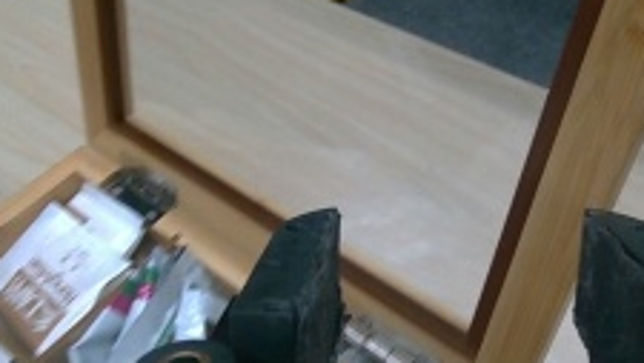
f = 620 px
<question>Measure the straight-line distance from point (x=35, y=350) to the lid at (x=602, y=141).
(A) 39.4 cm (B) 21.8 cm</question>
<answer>B</answer>
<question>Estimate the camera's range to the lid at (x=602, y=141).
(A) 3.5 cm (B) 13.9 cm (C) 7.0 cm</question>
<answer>B</answer>
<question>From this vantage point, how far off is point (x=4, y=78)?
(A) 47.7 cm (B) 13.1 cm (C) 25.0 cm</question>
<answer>A</answer>
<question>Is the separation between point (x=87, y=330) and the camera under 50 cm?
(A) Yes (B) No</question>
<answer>A</answer>
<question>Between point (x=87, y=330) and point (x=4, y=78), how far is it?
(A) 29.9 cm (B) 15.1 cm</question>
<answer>A</answer>
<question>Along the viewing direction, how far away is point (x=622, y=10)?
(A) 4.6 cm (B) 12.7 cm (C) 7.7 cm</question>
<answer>B</answer>
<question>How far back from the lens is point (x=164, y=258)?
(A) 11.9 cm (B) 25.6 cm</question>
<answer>B</answer>
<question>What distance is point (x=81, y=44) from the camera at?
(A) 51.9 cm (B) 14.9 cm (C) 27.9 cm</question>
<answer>C</answer>
